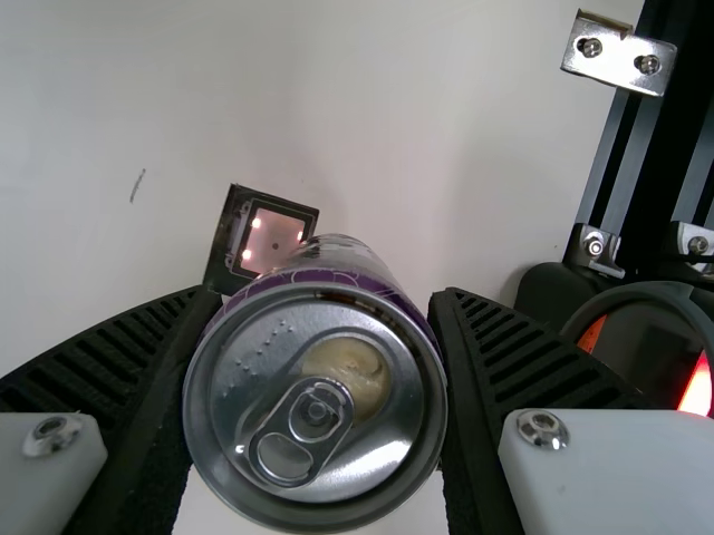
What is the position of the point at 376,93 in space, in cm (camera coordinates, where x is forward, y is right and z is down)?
(27.3, 1.2, -10.5)

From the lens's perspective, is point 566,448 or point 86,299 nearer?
point 566,448

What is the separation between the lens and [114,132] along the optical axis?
0.883ft

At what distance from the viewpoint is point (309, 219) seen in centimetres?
27.9

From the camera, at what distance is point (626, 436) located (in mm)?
66

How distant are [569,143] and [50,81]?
0.328m

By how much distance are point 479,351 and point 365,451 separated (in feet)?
0.111

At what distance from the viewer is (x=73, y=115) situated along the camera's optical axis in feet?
0.877

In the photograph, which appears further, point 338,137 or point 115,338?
point 338,137

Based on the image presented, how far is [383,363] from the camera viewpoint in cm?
9.8

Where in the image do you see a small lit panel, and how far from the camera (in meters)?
(268, 235), 0.279 meters

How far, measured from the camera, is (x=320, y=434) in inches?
3.63

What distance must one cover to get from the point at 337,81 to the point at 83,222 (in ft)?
0.603

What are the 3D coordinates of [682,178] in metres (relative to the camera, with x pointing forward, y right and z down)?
(0.288, 0.218, -0.055)

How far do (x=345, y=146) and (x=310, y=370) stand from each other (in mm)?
204

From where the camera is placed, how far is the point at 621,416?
0.069 meters

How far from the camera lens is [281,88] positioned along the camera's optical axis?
271 millimetres

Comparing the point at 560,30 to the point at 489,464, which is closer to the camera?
the point at 489,464

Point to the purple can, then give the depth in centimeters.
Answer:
[317, 412], 9.2 centimeters
